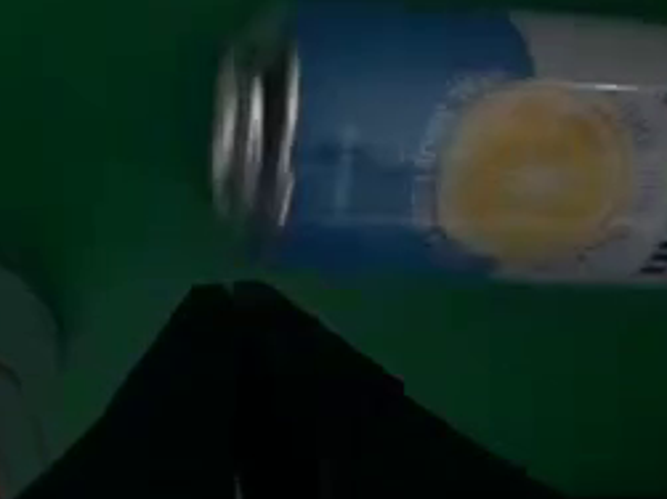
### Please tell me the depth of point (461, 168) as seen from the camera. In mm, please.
The depth is 190 mm.

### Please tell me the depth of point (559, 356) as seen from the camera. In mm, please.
The depth is 277 mm.

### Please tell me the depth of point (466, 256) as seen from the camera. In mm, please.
The depth is 200 mm.

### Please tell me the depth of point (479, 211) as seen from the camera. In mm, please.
The depth is 193 mm.

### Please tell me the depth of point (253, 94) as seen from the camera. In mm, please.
The depth is 190 mm.

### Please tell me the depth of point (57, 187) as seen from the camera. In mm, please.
The depth is 234 mm.

